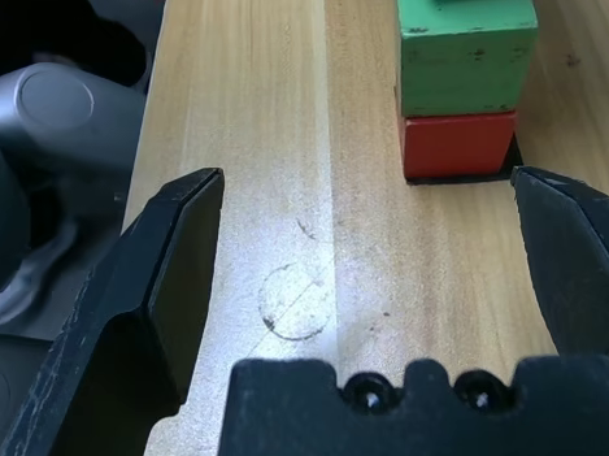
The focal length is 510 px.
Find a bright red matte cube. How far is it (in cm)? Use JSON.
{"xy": [457, 142], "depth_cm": 19.1}
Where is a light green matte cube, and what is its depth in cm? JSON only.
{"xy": [466, 34], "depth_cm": 14.8}
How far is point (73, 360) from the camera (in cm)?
7.0
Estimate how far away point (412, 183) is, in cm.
21.3
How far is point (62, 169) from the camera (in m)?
0.43
